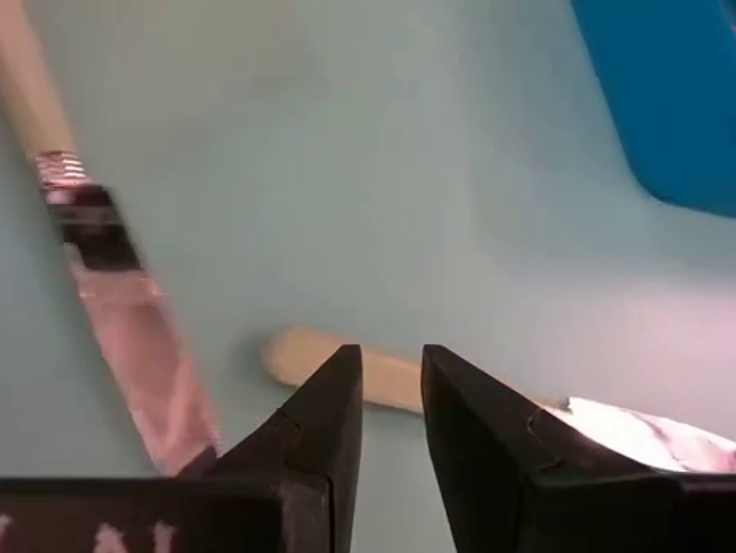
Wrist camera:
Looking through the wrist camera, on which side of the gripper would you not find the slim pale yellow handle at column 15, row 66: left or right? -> right
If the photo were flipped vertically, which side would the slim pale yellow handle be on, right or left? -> left
